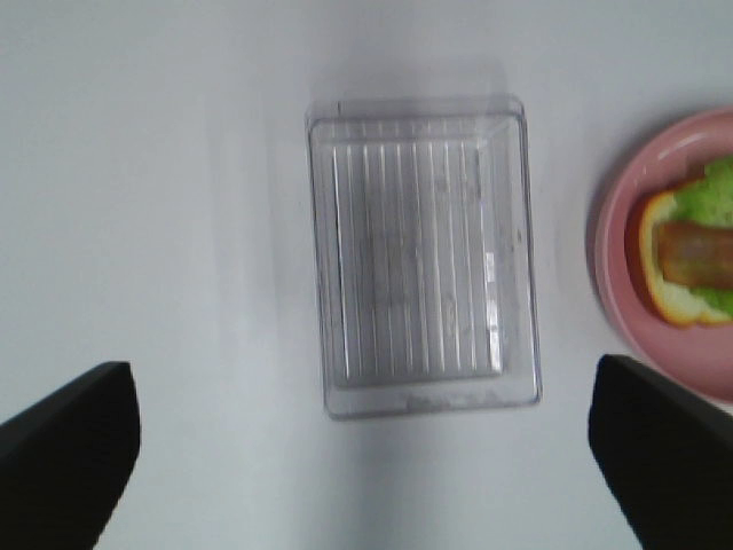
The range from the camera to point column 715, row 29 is 41.2 cm.
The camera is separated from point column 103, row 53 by 37.2 cm.
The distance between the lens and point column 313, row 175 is 38.5 cm.
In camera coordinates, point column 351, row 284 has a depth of 38.6 cm.
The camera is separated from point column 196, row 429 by 37.5 cm.
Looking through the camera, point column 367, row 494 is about 38.5 cm away.
